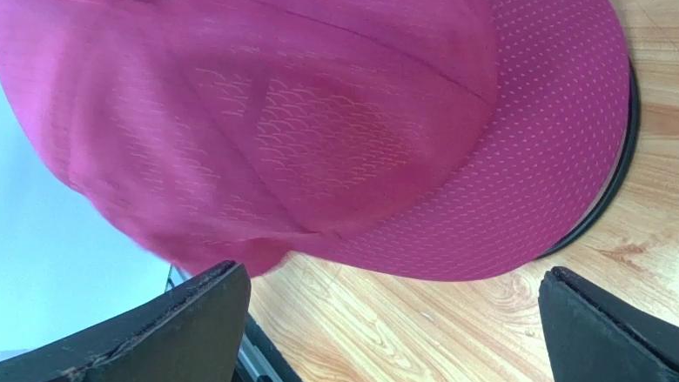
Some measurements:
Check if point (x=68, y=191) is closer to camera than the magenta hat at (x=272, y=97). No
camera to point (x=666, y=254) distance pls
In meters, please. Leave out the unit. 0.231
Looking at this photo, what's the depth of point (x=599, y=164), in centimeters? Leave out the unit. 24.9
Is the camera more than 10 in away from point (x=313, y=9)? No
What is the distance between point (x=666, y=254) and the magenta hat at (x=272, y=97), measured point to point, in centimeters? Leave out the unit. 18.1
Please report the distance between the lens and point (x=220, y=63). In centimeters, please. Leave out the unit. 17.2
